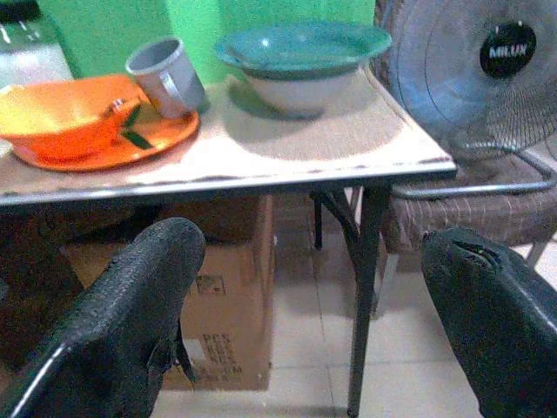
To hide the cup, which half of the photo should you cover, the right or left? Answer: left
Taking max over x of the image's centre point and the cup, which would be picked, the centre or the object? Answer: the centre
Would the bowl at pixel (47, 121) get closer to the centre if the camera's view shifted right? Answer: no
